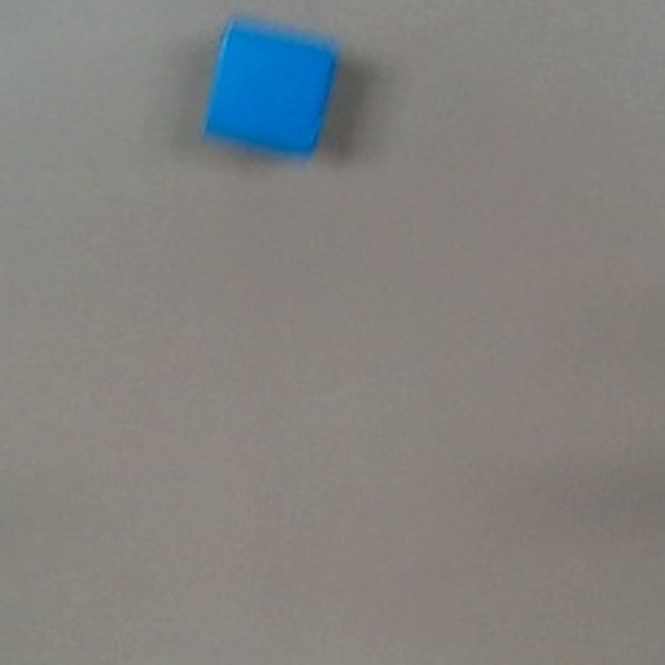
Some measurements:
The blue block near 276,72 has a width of 1.9 inches.
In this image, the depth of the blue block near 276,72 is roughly 17.2 inches.
